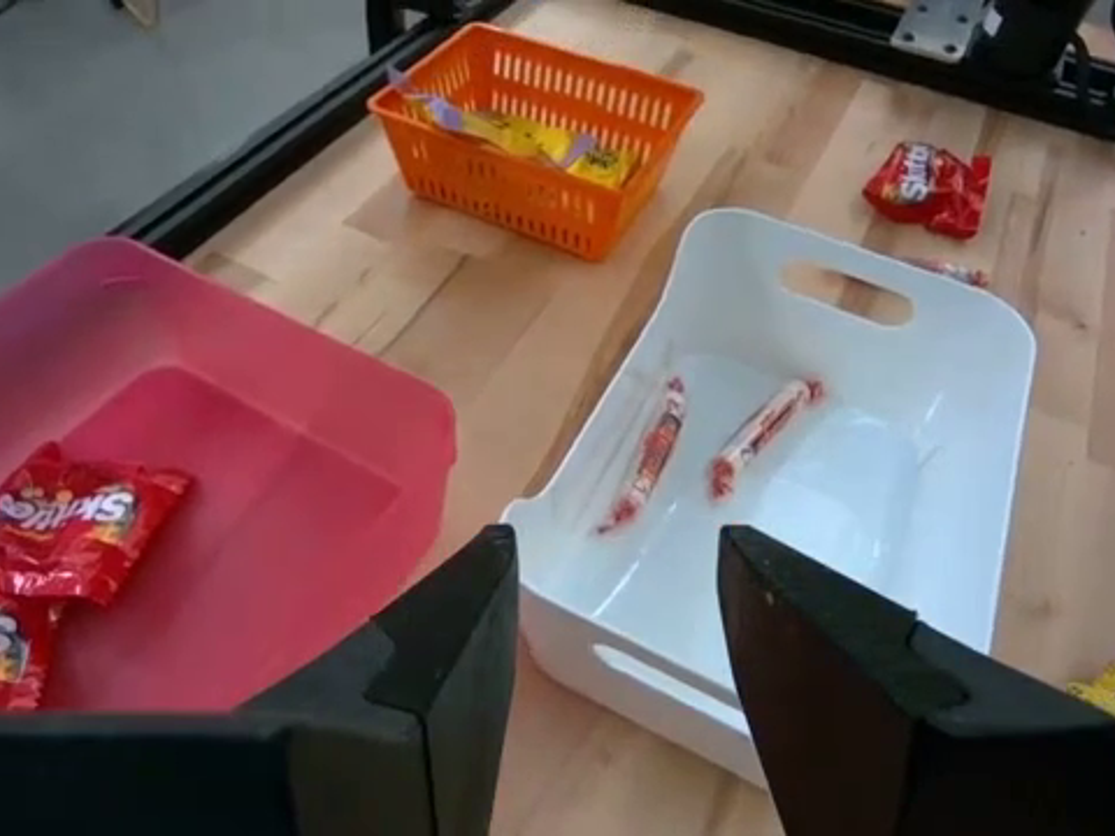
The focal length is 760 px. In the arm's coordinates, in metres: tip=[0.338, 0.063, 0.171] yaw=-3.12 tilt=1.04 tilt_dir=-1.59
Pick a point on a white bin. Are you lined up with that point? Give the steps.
White bin: at (879, 486)
Spot straight below the gripper: (549, 828)
Gap right in the image ≈ 0.142 m
Gap up in the image ≈ 0.134 m
Image right, in the arm's axes = (cos(yaw), sin(yaw)) = (cos(-3.12), sin(-3.12)) = (-1.000, -0.022)
Image up, in the arm's axes = (-sin(yaw), cos(yaw)) = (0.022, -1.000)
Move = gap right × image right + gap up × image up = 0.142 × (-1.000, -0.022) + 0.134 × (0.022, -1.000) = (-0.139, -0.137) m
Target = tip + move = (0.338, 0.063) + (-0.139, -0.137) = (0.199, -0.074) m
Distance to move = √((-0.139)² + (-0.137)²) = 0.195 m
Lined up (within 0.02 m)? 0.195 ≥ 0.02, so no
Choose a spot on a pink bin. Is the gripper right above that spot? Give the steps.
Pink bin: at (119, 358)
Spot straight below the gripper: (549, 828)
Gap right in the image ≈ -0.197 m
Gap up in the image ≈ 0.183 m
Image right, in the arm's axes = (cos(yaw), sin(yaw)) = (cos(-3.12), sin(-3.12)) = (-1.000, -0.022)
Image up, in the arm's axes = (-sin(yaw), cos(yaw)) = (0.022, -1.000)
Move = gap right × image right + gap up × image up = -0.197 × (-1.000, -0.022) + 0.183 × (0.022, -1.000) = (0.201, -0.179) m
Target = tip + move = (0.338, 0.063) + (0.201, -0.179) = (0.539, -0.116) m
Distance to move = √(0.201² + (-0.179)²) = 0.269 m
Lined up (within 0.02 m)? 0.269 ≥ 0.02, so no
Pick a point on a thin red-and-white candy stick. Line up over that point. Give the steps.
Thin red-and-white candy stick: at (802, 393)
Spot straight below the gripper: (549, 828)
Gap right in the image ≈ 0.114 m
Gap up in the image ≈ 0.177 m
Image right, in the arm's axes = (cos(yaw), sin(yaw)) = (cos(-3.12), sin(-3.12)) = (-1.000, -0.022)
Image up, in the arm's axes = (-sin(yaw), cos(yaw)) = (0.022, -1.000)
Move = gap right × image right + gap up × image up = 0.114 × (-1.000, -0.022) + 0.177 × (0.022, -1.000) = (-0.110, -0.180) m
Target = tip + move = (0.338, 0.063) + (-0.110, -0.180) = (0.228, -0.117) m
Distance to move = √((-0.110)² + (-0.180)²) = 0.211 m
Lined up before moving (within 0.02 m)? 0.211 ≥ 0.02, so no
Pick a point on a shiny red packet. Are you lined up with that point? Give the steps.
Shiny red packet: at (925, 189)
Spot straight below the gripper: (549, 828)
Gap right in the image ≈ 0.215 m
Gap up in the image ≈ 0.330 m
Image right, in the arm's axes = (cos(yaw), sin(yaw)) = (cos(-3.12), sin(-3.12)) = (-1.000, -0.022)
Image up, in the arm's axes = (-sin(yaw), cos(yaw)) = (0.022, -1.000)
Move = gap right × image right + gap up × image up = 0.215 × (-1.000, -0.022) + 0.330 × (0.022, -1.000) = (-0.208, -0.335) m
Target = tip + move = (0.338, 0.063) + (-0.208, -0.335) = (0.130, -0.272) m
Distance to move = √((-0.208)² + (-0.335)²) = 0.394 m
Lined up (within 0.02 m)? 0.394 ≥ 0.02, so no
